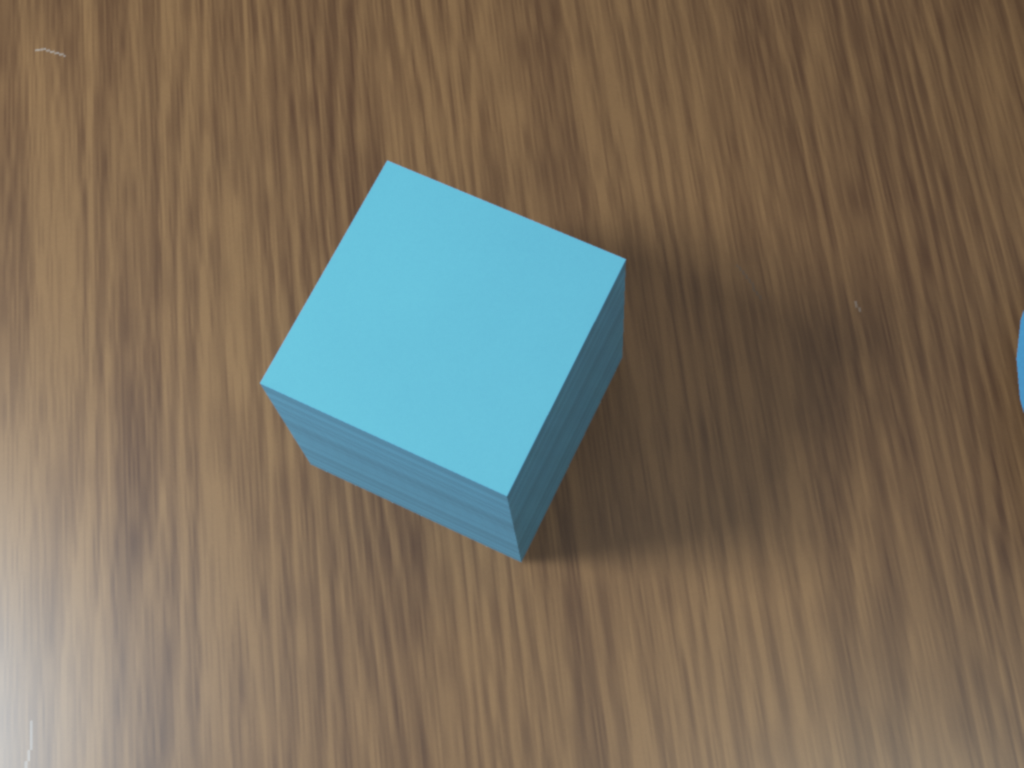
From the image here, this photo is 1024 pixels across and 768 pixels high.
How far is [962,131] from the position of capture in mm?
334

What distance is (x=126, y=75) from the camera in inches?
13.84

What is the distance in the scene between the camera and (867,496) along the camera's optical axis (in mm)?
306

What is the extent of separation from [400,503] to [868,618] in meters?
0.098

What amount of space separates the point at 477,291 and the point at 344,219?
0.073 metres

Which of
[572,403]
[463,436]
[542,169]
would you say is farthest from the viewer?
[542,169]

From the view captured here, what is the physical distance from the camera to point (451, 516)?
0.296m

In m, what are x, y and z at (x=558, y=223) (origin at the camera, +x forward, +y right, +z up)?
(0.332, 0.010, 0.036)

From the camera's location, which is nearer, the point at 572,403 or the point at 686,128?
the point at 572,403

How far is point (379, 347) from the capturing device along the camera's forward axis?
0.269 m

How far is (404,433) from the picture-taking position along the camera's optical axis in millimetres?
263

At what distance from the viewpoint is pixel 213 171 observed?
34.1 cm

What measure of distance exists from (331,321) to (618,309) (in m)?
0.057

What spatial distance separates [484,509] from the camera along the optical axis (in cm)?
27.6

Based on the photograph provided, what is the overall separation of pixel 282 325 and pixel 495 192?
2.23 inches

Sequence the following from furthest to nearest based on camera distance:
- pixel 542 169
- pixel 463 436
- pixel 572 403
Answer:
pixel 542 169, pixel 572 403, pixel 463 436

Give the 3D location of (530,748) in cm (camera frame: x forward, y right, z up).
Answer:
(29.2, 0.4, -7.2)

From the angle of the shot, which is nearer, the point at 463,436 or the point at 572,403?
the point at 463,436

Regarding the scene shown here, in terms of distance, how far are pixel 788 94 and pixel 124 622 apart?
188 millimetres

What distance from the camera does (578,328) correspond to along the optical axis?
0.881 ft

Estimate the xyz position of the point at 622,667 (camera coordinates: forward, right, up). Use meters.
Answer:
(0.297, 0.022, -0.057)

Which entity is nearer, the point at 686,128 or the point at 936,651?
the point at 936,651

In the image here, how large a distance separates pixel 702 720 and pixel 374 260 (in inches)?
4.37
